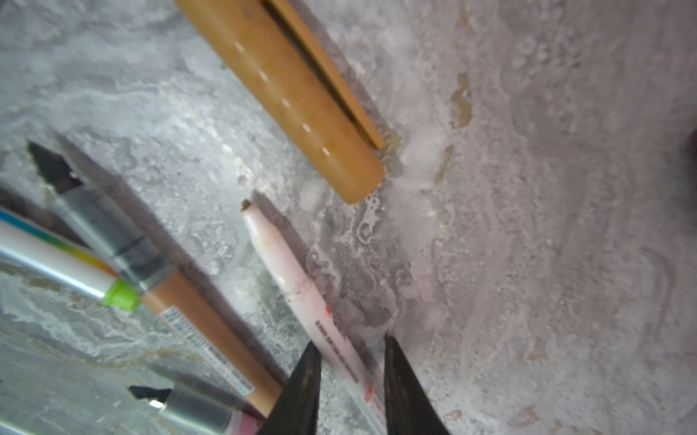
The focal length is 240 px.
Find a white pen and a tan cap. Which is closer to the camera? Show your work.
White pen: pixel (302, 287), depth: about 7.4 cm
Tan cap: pixel (287, 86), depth: about 5.1 cm
Comparison: 5.1 < 7.4
Answer: tan cap
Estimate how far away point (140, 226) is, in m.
0.07
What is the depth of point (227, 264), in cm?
8.1
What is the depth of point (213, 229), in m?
0.07
